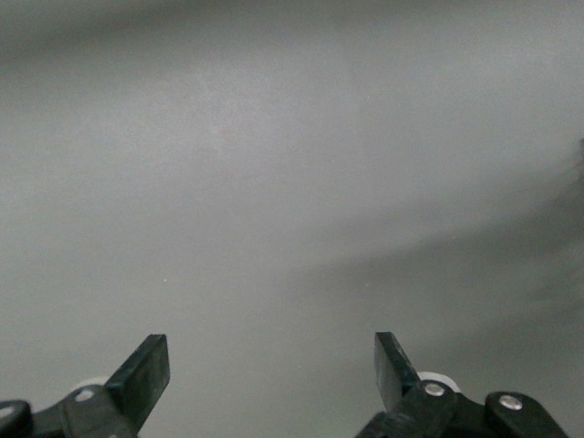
### Quick sanity check: pixel (x=548, y=151) more than 10 inches out from the camera?
Yes.

### I want to know how far pixel (x=49, y=188) is from the camera. Report lengths in inches. Digits only.
21.5

### Estimate the real-world distance between pixel (x=250, y=31) and pixel (x=49, y=188). Report lengths in inches. Digits only.
15.3

### i need the depth for pixel (x=250, y=31)
Report lengths in inches. Digits only.
19.8

### camera to pixel (x=352, y=51) distance pls
Report lengths in inches. Digits only.
20.0

